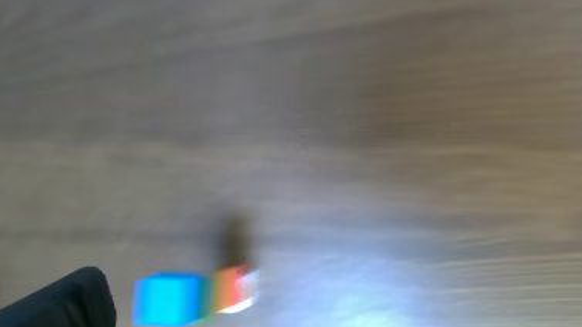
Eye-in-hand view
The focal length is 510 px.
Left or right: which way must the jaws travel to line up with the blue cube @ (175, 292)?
left
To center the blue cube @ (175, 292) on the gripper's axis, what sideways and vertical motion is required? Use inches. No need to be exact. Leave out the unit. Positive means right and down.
-4, 5
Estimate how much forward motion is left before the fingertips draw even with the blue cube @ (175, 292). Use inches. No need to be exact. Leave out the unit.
5
